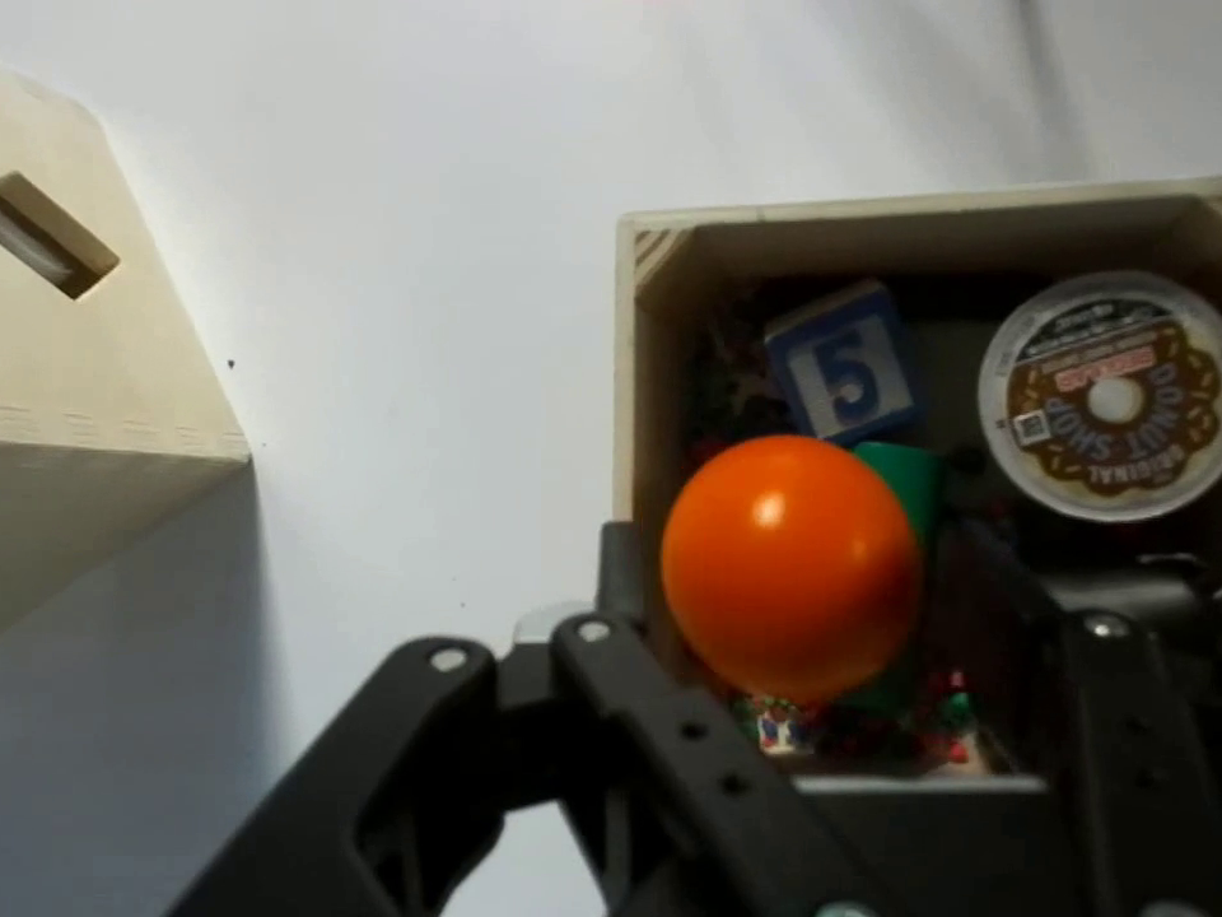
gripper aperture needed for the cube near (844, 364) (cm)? I'd say 2.9cm.
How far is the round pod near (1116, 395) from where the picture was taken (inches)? Roughly 7.2in from the viewpoint.
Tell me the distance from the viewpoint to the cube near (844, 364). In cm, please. The camera is 20.7cm from the cube near (844, 364).
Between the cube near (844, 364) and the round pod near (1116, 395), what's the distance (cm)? roughly 5.4cm
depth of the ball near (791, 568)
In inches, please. I'd estimate 6.4in.
